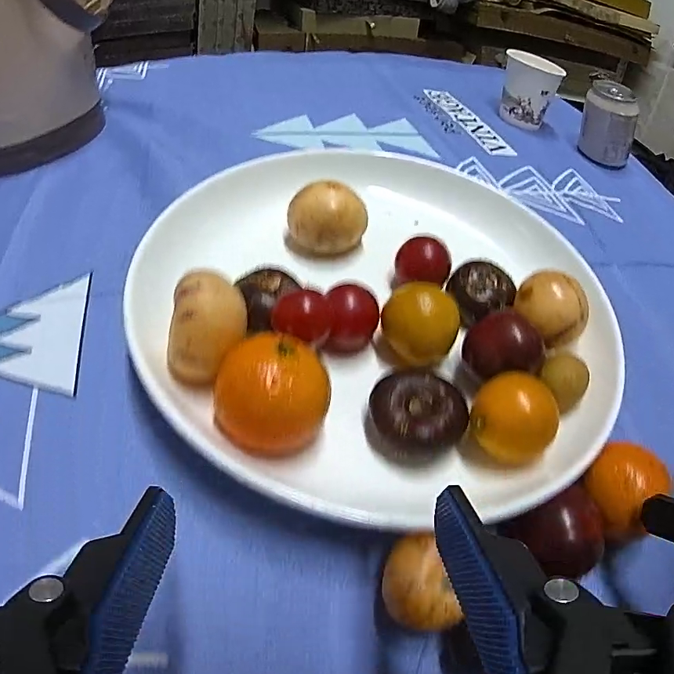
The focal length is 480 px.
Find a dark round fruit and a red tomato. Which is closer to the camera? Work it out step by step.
Dark round fruit: pixel (417, 418), depth: about 18.9 cm
Red tomato: pixel (421, 261), depth: about 24.9 cm
Comparison: 18.9 < 24.9
Closer: dark round fruit
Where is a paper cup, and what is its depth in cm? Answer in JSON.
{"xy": [530, 88], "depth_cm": 42.9}
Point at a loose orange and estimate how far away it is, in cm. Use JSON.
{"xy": [625, 484], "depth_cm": 16.5}
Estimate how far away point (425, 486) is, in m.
0.19
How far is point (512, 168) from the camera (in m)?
0.40
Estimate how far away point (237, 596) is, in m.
0.17
